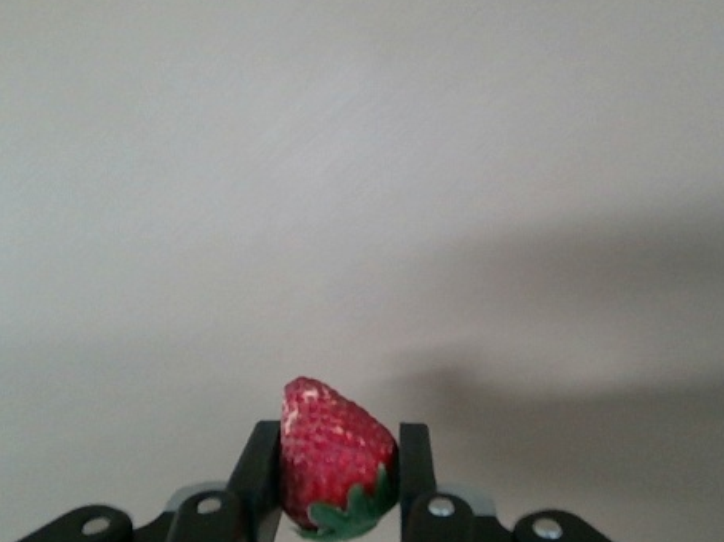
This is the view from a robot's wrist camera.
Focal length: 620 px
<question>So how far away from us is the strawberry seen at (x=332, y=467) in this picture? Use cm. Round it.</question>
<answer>Approx. 14 centimetres.</answer>
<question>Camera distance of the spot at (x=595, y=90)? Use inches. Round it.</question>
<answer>Approx. 7 inches.</answer>
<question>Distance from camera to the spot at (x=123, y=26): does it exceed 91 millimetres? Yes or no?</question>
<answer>Yes.</answer>
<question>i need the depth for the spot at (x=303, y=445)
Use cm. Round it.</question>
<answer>Approx. 14 centimetres.</answer>
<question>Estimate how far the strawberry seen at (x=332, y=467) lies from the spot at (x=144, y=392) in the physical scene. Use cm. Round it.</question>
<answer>Approx. 13 centimetres.</answer>
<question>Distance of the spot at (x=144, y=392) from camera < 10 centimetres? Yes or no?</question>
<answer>No.</answer>
